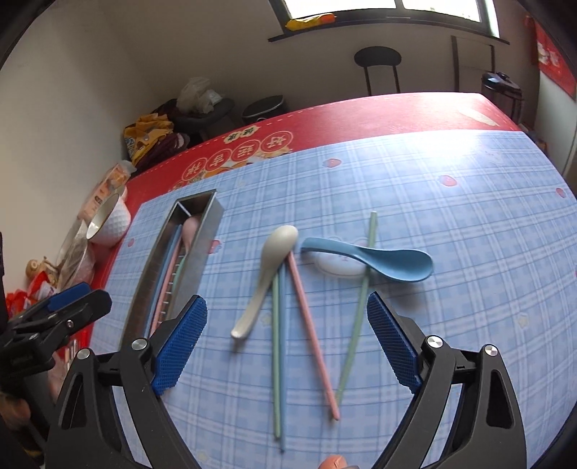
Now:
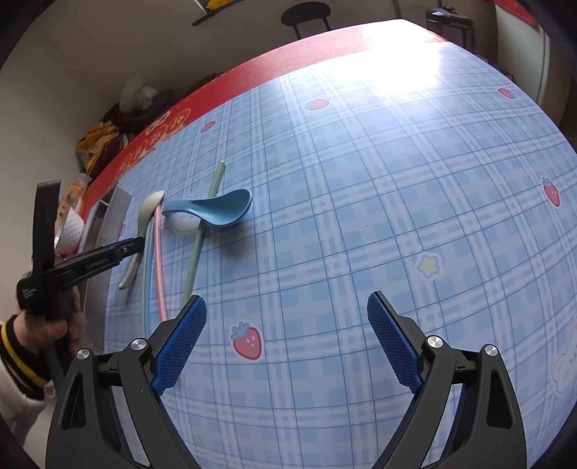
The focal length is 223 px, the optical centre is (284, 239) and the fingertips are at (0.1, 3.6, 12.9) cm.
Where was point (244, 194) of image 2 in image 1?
[420, 255]
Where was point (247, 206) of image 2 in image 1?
[427, 266]
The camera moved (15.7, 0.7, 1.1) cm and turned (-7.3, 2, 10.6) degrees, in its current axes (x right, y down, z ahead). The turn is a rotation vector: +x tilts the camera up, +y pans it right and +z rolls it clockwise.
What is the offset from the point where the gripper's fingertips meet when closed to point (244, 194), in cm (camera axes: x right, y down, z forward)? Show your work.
In image 1: (420, 255)
Lens distortion: too large to triangulate
Estimated depth ≈ 17.7 cm
Right of the camera ≈ -3.3 cm
Down from the camera ≈ -3.7 cm
From the fingertips = (right, down, depth) - fingertips = (-3.3, -3.7, 17.7) - (0.1, 3.6, 12.9) = (-3.4, -7.3, 4.8) cm
Between the fingers? no
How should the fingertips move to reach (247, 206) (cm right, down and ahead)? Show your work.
In image 1: (427, 266)
Lens distortion: too large to triangulate
Estimated depth ≈ 16.6 cm
Right of the camera = (x - centre x) * depth / focal length = (247 - 284) * 16.6 / 223 = -2.8 cm
Down from the camera = (y - centre y) * depth / focal length = (206 - 239) * 16.6 / 223 = -2.5 cm
From the fingertips = (right, down, depth) - fingertips = (-2.8, -2.5, 16.6) - (0.1, 3.6, 12.9) = (-2.9, -6.1, 3.7) cm
Between the fingers? no
